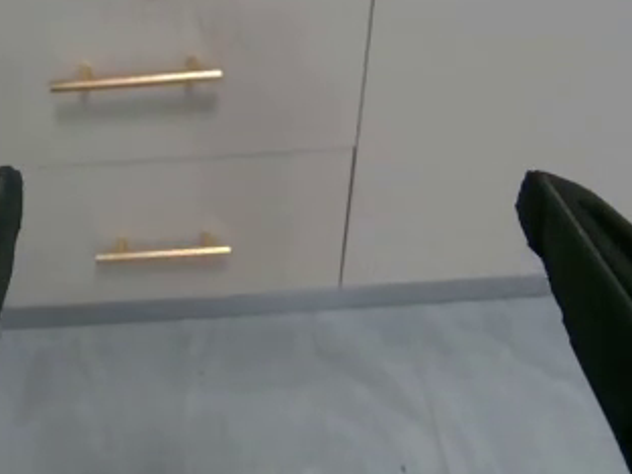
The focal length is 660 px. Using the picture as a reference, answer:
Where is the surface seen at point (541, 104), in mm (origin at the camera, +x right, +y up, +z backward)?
(220, 132, -682)

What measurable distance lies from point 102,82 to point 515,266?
1.877 feet

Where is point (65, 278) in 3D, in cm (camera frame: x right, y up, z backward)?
(-29.5, -4.9, -75.0)

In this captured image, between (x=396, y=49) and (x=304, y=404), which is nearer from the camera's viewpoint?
(x=396, y=49)

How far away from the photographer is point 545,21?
60.8cm

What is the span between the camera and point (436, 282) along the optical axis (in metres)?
0.901

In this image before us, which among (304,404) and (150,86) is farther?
(304,404)

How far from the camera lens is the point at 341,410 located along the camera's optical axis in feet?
2.713

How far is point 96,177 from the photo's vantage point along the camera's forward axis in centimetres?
64.6

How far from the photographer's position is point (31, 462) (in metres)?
0.752

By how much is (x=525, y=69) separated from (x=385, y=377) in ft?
1.354

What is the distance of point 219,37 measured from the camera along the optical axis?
557 millimetres

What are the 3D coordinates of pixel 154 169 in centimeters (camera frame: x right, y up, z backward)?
(-16.4, 6.9, -65.1)

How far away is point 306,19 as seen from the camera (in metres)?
0.561

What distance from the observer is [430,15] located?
1.909 ft

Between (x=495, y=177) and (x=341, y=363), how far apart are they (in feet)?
0.995

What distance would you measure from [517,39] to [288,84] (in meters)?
0.210

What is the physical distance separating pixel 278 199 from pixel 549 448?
0.431 meters

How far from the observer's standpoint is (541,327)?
932 millimetres

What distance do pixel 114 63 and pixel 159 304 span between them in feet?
1.302
